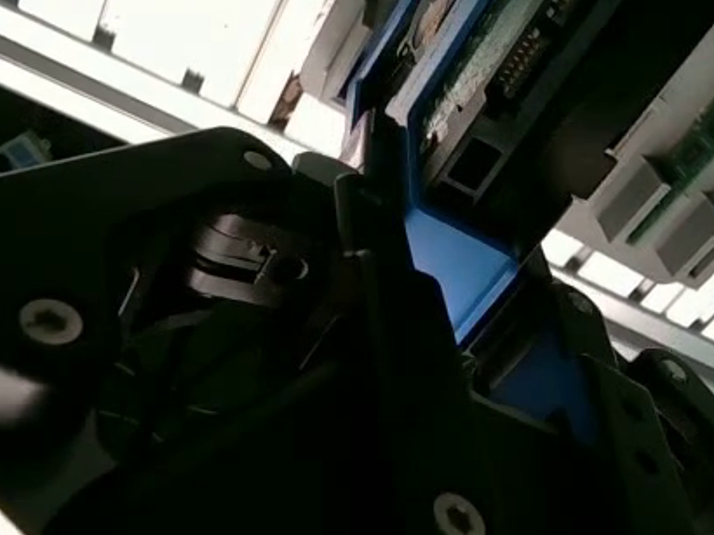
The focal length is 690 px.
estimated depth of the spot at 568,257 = 33.6 centimetres
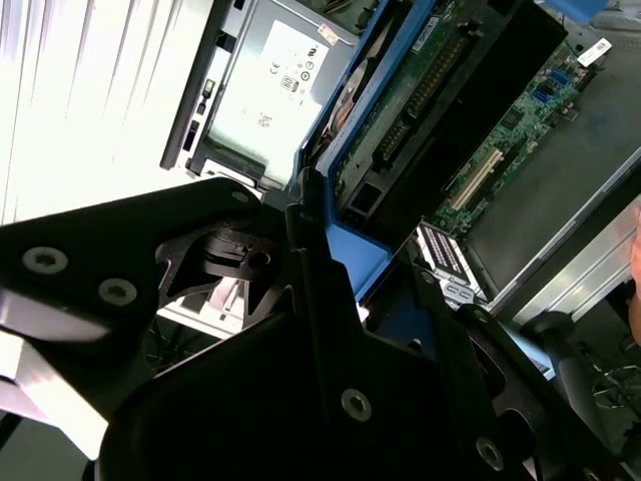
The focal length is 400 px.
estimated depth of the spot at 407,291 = 12.4 centimetres
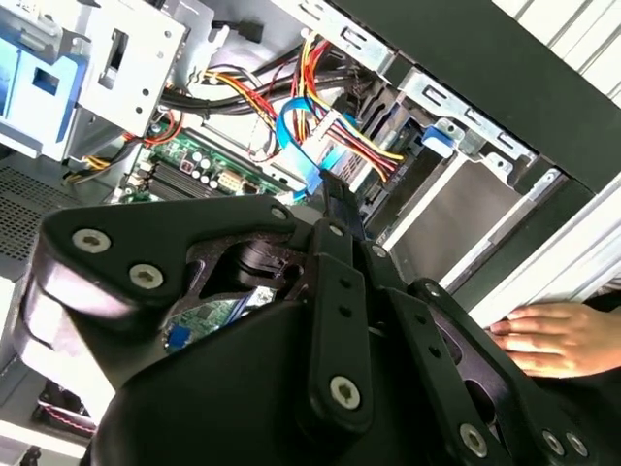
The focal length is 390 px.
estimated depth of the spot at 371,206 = 22.7 centimetres
